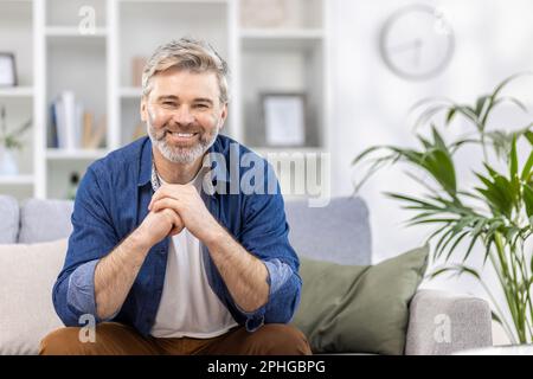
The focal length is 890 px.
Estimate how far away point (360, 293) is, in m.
2.422
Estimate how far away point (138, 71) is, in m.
4.023
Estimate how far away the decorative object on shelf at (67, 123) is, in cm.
388.9
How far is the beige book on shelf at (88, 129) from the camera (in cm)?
392.8
